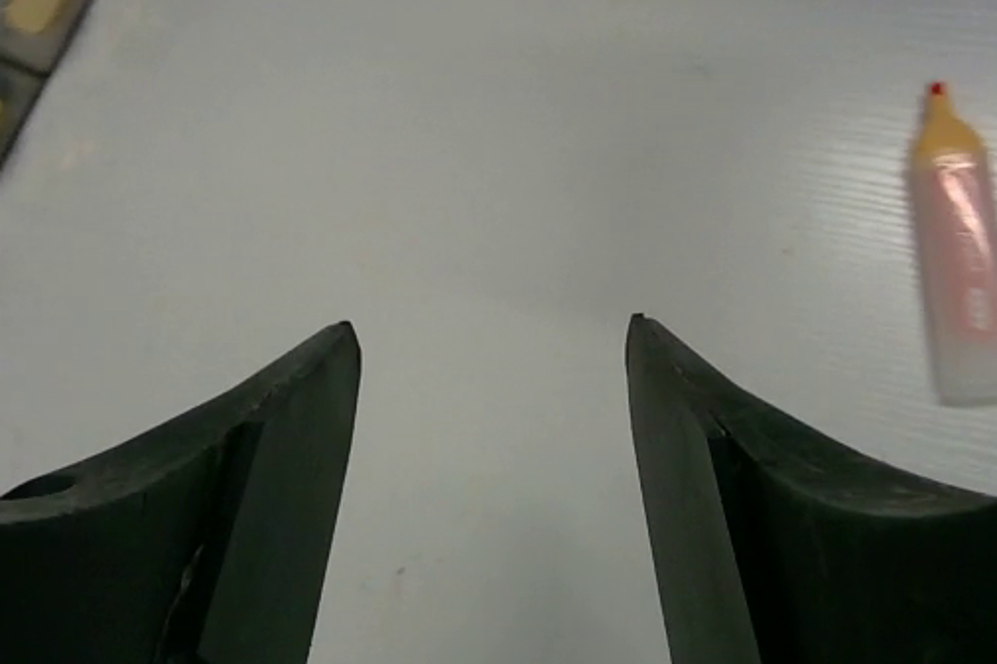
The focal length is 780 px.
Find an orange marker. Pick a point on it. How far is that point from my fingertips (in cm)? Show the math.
Where the fingertips would meet: at (490, 339), depth ≈ 14.9 cm
Orange marker: at (972, 316), depth ≈ 24.5 cm
Forward = object depth - fingertip depth = 24.5 - 14.9 = 9.6 cm
Right of the fingertips ≈ 14.9 cm
Down from the fingertips ≈ 0.6 cm
Distance = √(forward² + right² + down²) = √(9.6² + 14.9² + 0.6²) = 17.7 cm
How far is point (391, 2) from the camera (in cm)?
36.1
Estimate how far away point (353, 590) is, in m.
0.311
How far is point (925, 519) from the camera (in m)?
0.041
